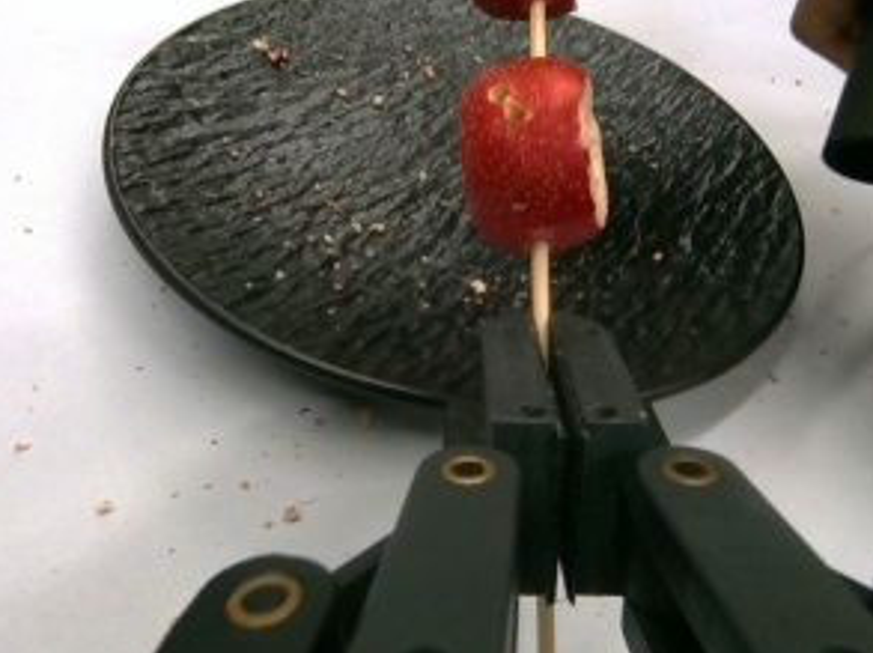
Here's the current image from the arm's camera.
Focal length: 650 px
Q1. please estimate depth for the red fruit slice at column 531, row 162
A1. It's about 92 millimetres away.

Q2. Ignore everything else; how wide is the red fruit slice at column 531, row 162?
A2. That'd be about 20 millimetres.

